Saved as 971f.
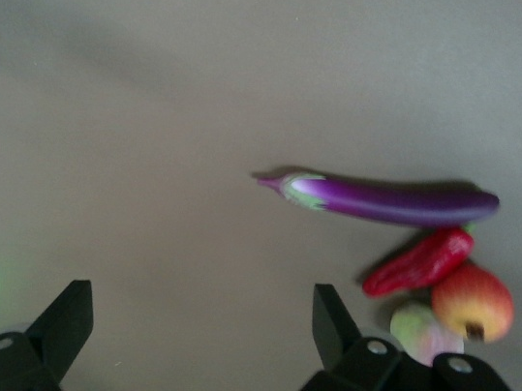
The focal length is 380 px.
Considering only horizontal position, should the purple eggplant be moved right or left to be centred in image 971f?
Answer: left
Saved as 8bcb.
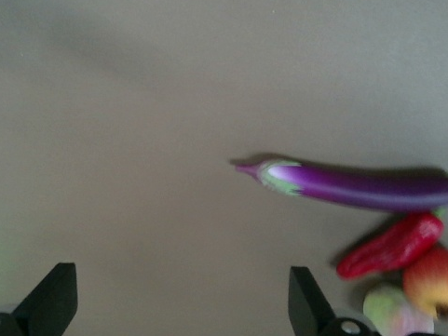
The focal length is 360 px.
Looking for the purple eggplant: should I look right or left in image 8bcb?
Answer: right
